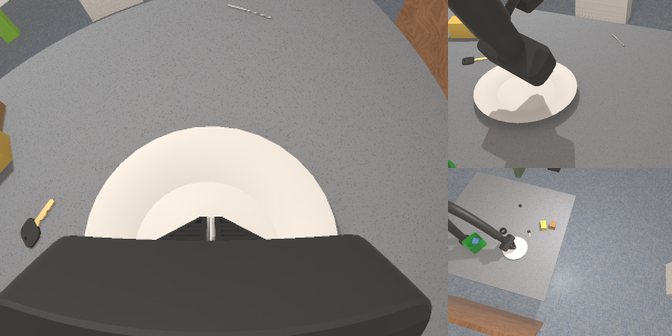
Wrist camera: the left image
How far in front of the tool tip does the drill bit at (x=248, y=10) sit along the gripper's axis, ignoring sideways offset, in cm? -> 15.4 centimetres
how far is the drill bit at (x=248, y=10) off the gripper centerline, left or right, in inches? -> right by 1.8 inches
